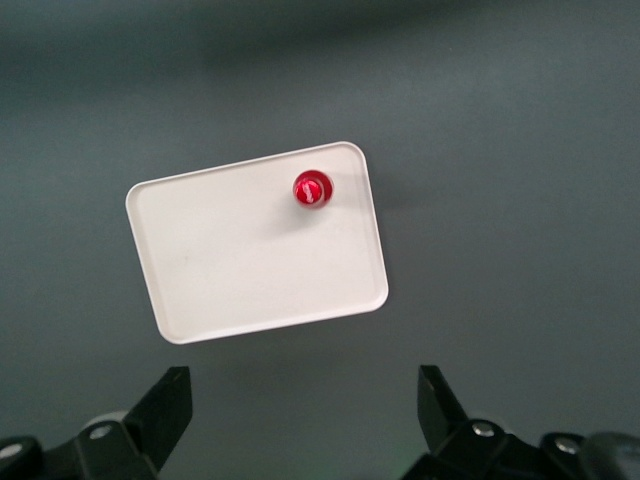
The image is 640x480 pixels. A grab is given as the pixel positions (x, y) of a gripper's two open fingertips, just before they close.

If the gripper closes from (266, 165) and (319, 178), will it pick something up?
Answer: No

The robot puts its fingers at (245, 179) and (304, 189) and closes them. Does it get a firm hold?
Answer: No

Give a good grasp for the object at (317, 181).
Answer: [[287, 191], [334, 185]]

